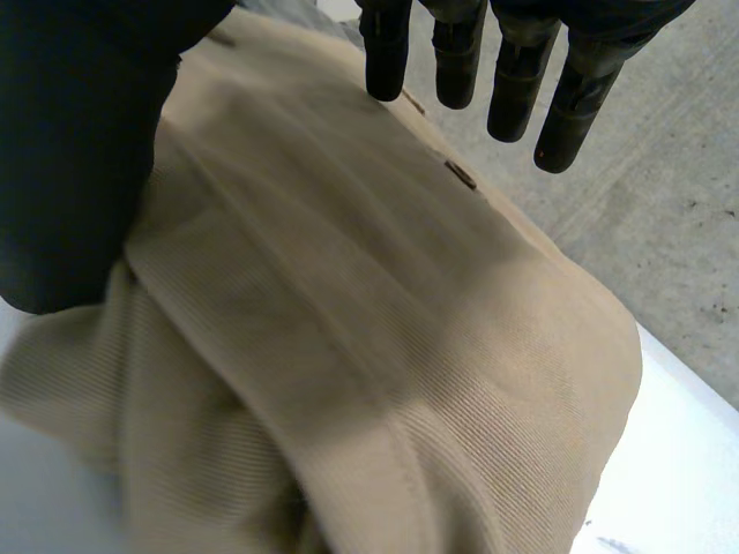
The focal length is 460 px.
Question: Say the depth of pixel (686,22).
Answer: about 0.575 meters

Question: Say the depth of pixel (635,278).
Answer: about 0.606 meters

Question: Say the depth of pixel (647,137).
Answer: about 0.599 meters

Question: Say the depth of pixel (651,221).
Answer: about 0.595 meters

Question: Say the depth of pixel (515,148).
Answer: about 0.707 meters

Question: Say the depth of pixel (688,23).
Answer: about 0.573 meters

